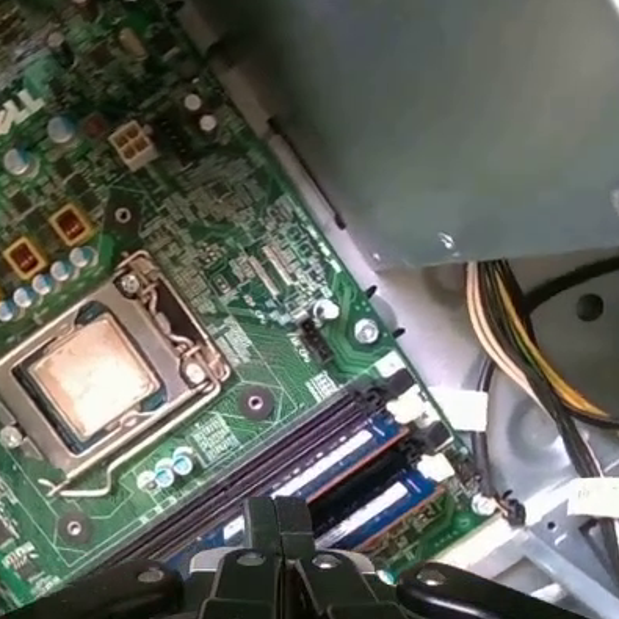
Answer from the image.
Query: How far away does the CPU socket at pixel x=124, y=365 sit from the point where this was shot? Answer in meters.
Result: The distance from the camera to the CPU socket at pixel x=124, y=365 is 0.201 meters.
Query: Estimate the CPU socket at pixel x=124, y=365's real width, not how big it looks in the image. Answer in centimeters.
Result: The breadth of the CPU socket at pixel x=124, y=365 is about 6.8 centimeters.
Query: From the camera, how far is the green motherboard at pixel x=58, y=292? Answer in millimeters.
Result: The green motherboard at pixel x=58, y=292 is at a depth of 200 millimeters.
